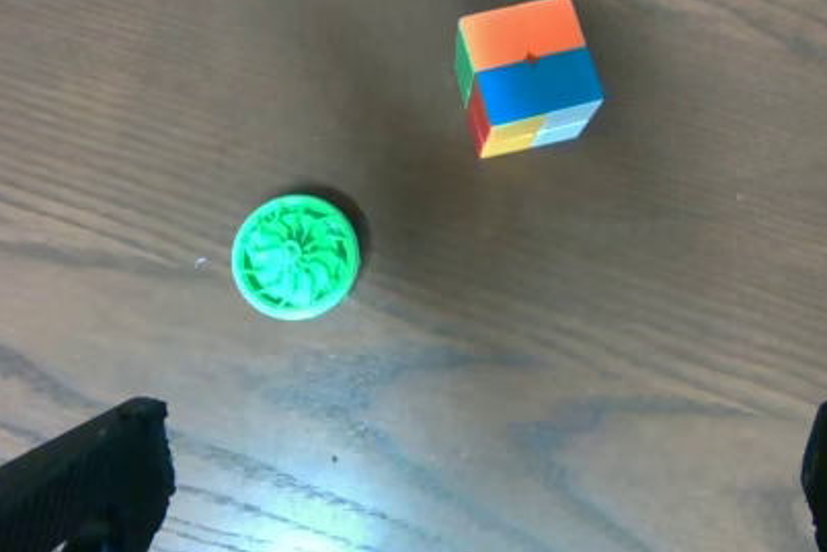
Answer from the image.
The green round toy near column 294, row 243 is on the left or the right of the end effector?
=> left
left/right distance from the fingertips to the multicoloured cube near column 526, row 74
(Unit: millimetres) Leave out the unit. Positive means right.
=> +19
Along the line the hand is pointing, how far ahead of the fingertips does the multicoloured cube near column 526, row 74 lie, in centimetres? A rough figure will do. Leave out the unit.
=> 20
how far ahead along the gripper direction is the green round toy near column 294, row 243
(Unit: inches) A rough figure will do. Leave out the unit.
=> 7
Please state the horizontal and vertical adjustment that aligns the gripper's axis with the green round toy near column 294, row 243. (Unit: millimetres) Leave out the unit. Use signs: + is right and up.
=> [-76, -64]
